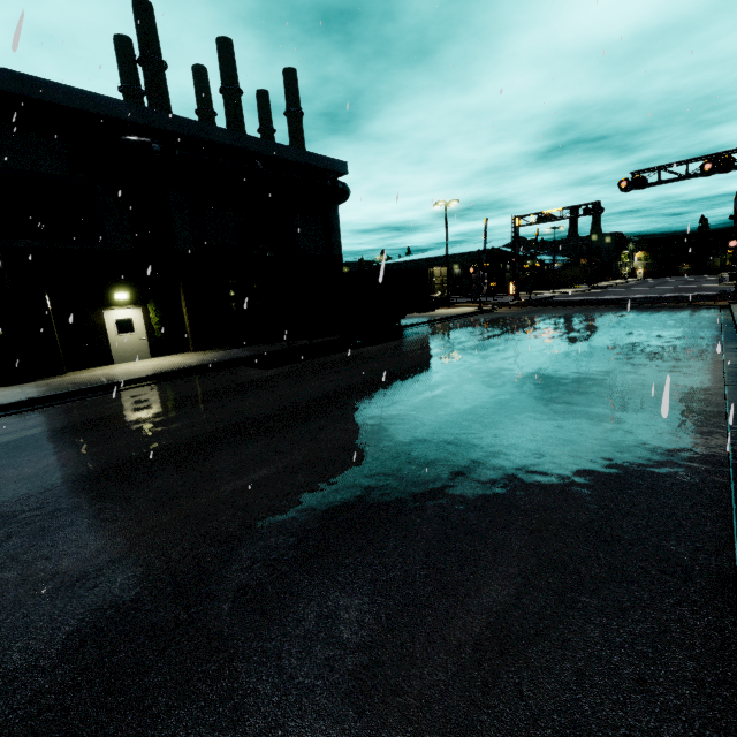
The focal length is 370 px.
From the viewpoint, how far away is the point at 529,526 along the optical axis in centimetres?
405

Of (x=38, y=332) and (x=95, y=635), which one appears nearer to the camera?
(x=95, y=635)

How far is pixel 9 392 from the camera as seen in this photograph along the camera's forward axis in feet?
40.0

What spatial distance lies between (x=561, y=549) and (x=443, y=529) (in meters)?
1.17

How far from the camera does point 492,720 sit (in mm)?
2291

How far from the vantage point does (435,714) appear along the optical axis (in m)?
2.35

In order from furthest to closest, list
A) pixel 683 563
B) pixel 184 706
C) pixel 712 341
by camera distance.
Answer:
pixel 712 341, pixel 683 563, pixel 184 706

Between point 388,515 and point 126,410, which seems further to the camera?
point 126,410

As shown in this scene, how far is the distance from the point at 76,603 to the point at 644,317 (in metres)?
25.9

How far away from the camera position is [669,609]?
9.64 ft

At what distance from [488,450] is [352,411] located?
3366 mm

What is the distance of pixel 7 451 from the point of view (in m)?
7.51

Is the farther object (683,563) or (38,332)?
(38,332)

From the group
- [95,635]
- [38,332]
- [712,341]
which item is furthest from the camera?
[38,332]

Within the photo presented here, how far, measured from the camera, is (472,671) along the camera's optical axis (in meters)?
2.58

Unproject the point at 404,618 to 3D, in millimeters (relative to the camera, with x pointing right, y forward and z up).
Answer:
(299, 3039, -2066)

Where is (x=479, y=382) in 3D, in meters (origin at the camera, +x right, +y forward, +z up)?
(3.00, 9.96, -0.39)

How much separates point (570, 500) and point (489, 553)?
1.47 meters

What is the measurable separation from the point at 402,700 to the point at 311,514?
2.37 m

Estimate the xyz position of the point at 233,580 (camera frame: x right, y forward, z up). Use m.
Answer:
(-1.32, 3.59, -2.07)

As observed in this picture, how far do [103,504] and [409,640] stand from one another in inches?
184

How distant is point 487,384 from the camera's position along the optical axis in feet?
32.1

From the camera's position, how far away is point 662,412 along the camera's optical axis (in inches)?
72.8
